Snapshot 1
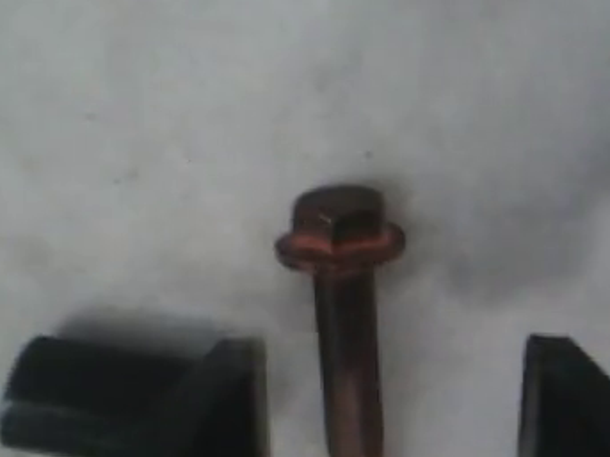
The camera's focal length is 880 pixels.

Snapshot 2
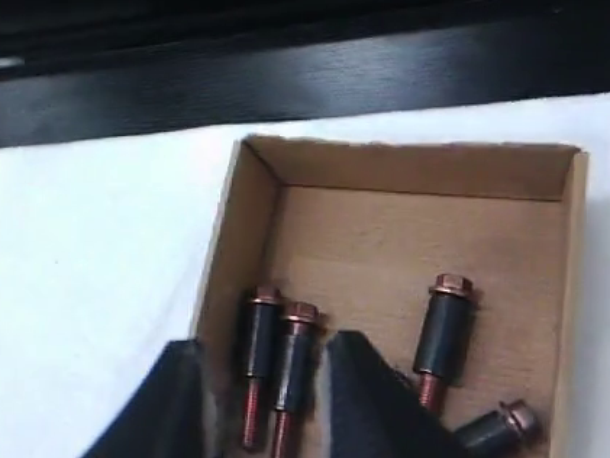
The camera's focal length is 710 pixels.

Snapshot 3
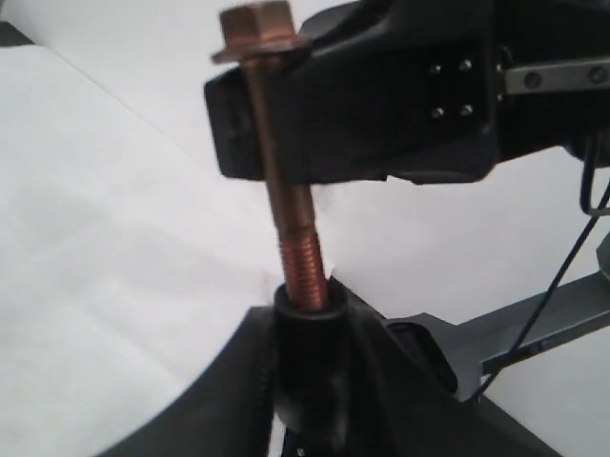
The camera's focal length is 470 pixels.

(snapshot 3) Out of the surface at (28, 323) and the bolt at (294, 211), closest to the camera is the bolt at (294, 211).
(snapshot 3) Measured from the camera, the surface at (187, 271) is 56.5 centimetres away.
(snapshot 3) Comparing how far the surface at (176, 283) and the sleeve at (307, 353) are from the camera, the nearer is the sleeve at (307, 353).
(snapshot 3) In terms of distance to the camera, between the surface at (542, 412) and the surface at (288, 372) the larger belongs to the surface at (542, 412).
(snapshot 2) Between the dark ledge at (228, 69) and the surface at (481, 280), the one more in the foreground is the surface at (481, 280).
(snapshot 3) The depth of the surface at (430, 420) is 6.9 centimetres.
